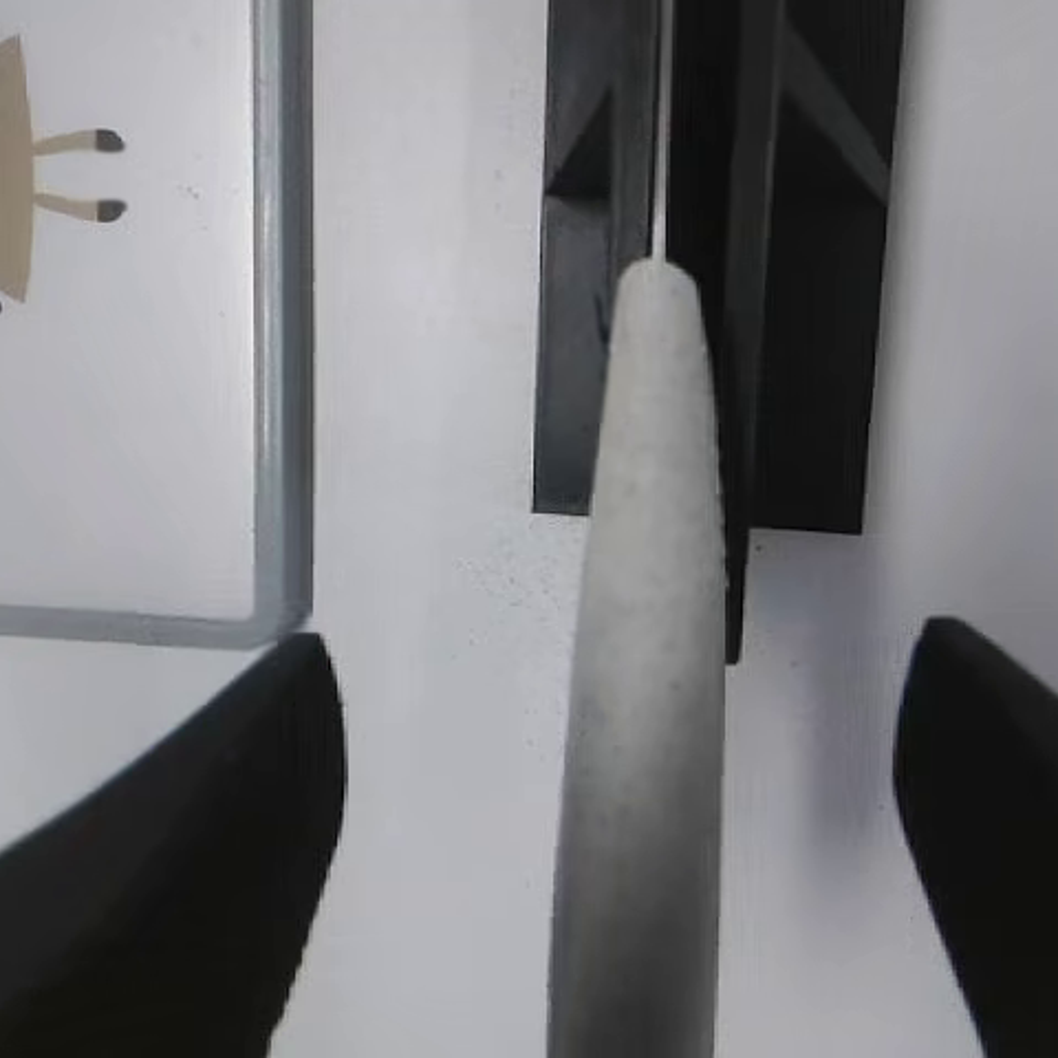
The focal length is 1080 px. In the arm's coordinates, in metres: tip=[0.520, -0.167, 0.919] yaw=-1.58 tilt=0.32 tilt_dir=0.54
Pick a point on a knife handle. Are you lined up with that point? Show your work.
Knife handle: pixel (644, 662)
Going straight down, the gripper lands at: (624, 715)
Offset right in the picture ≈ 0.003 m
Offset up in the picture ≈ 0.008 m
Picture right, in the arm's axes = (cos(yaw), sin(yaw)) = (cos(-1.58), sin(-1.58)) = (-0.009, -1.000)
Picture up, in the arm's axes = (-sin(yaw), cos(yaw)) = (1.000, -0.009)
Move = offset right * picture right + offset up * picture up = 0.003 * (-0.009, -1.000) + 0.008 * (1.000, -0.009) = (0.008, -0.003) m
Goal = tip + move = (0.520, -0.167) + (0.008, -0.003) = (0.528, -0.170) m
Length of the move = sqrt(0.008^2 + (-0.003)^2) = 0.009 m
Lined up (within 0.02 m)? 0.009 < 0.02, so yes
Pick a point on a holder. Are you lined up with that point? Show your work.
Holder: pixel (805, 265)
Going straight down, the gripper lands at: (624, 715)
Offset right in the picture ≈ 0.020 m
Offset up in the picture ≈ 0.055 m
Picture right, in the arm's axes = (cos(yaw), sin(yaw)) = (cos(-1.58), sin(-1.58)) = (-0.009, -1.000)
Picture up, in the arm's axes = (-sin(yaw), cos(yaw)) = (1.000, -0.009)
Move = offset right * picture right + offset up * picture up = 0.020 * (-0.009, -1.000) + 0.055 * (1.000, -0.009) = (0.055, -0.020) m
Goal = tip + move = (0.520, -0.167) + (0.055, -0.020) = (0.575, -0.187) m
Length of the move = sqrt(0.055^2 + (-0.020)^2) = 0.059 m
Lined up (within 0.02 m)? 0.059 >= 0.02, so no
